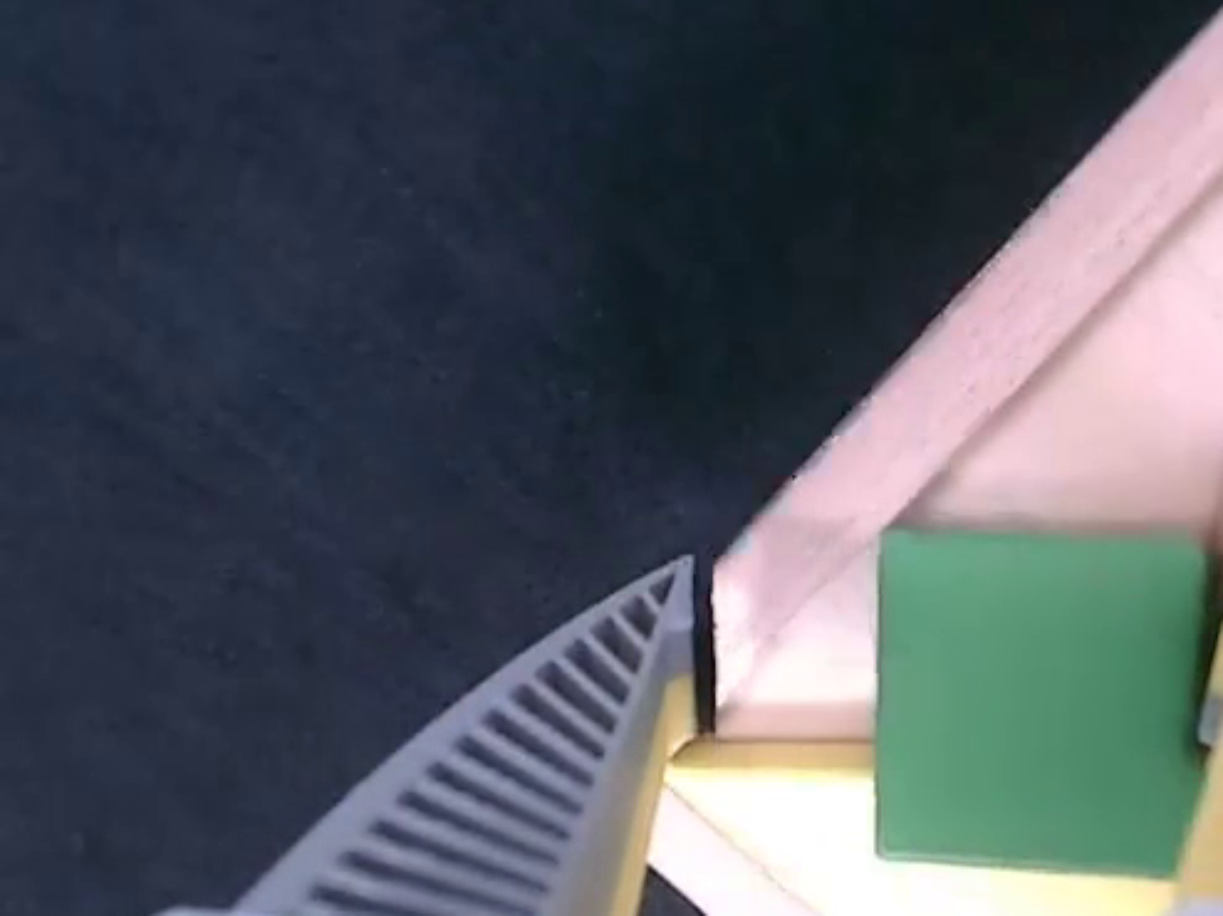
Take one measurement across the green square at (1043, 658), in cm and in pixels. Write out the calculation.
Real size: about 3.7 cm
Edge pixels: (1039, 867), (1047, 533)
Apparent size = sqrt((1047 - 1039)^2 + (867 - 533)^2) = 334 px
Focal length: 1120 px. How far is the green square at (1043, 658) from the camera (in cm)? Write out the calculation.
Depth = focal length * real size / apparent size = 1120 * 3.7 / 334 = 12.4 cm
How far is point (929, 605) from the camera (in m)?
0.12
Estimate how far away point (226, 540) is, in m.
0.14
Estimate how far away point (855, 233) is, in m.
0.12
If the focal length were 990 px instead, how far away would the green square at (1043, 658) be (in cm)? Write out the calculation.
Depth = focal length * real size / apparent size = 990 * 3.7 / 334 = 11.0 cm
